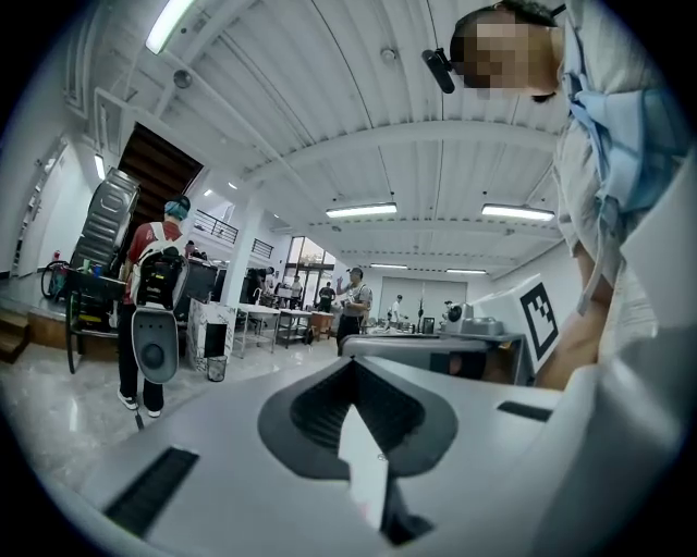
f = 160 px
Question: Which is farther away in this picture, the spot at (x=351, y=145) or the spot at (x=255, y=272)?
Answer: the spot at (x=255, y=272)

Question: Distance of the spot at (x=283, y=143) from camera < 3.8 m? Return a boolean.
Answer: true

Question: Which of these is closer to the viewer: the spot at (x=448, y=218) or the spot at (x=466, y=197)?
Answer: the spot at (x=466, y=197)

Question: What's the distance between the spot at (x=351, y=145) and the spot at (x=283, y=143)?
Answer: 0.9 m

Question: Guess how far the spot at (x=390, y=195) is from the lens.
Answer: 2.4 m

